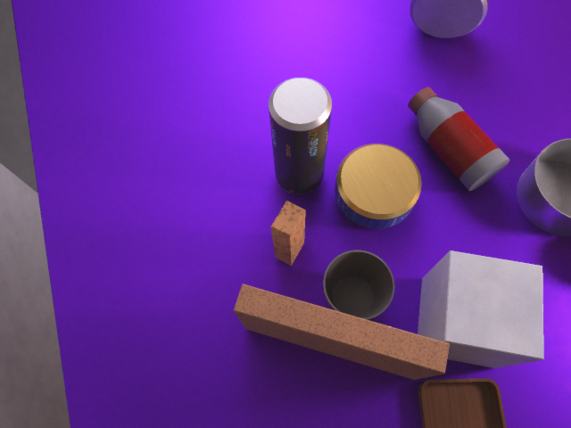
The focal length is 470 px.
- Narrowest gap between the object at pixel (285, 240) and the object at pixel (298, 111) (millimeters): 45
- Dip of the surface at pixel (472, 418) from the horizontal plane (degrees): 0
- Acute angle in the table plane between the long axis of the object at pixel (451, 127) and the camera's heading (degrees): 29
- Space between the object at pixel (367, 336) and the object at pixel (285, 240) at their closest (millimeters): 50
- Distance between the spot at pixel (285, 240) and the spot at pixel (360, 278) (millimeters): 102
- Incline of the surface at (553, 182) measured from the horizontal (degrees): 0
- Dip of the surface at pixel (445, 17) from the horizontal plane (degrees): 90
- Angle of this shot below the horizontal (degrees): 68
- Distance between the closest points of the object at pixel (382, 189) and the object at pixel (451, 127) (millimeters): 33
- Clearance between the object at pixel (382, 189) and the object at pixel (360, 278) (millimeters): 44
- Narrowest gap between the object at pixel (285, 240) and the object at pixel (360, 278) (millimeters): 37
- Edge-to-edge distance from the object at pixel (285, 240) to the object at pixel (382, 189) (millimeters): 51
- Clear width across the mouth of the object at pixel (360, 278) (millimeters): 59
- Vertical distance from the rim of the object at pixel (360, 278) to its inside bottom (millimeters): 50
